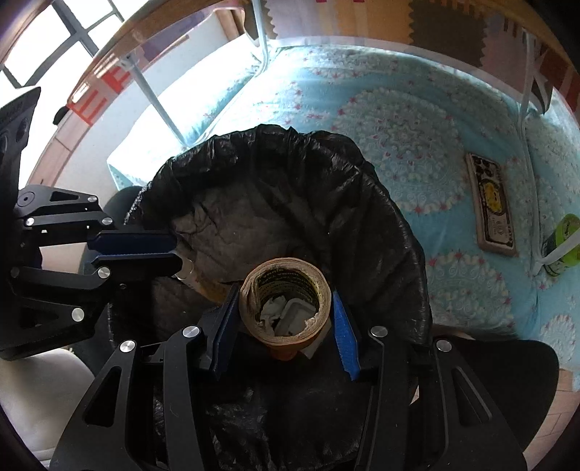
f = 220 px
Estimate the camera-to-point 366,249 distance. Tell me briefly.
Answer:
0.118 m.
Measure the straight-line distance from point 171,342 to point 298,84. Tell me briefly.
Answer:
roughly 0.460 m
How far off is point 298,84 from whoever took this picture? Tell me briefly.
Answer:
Roughly 0.369 m.
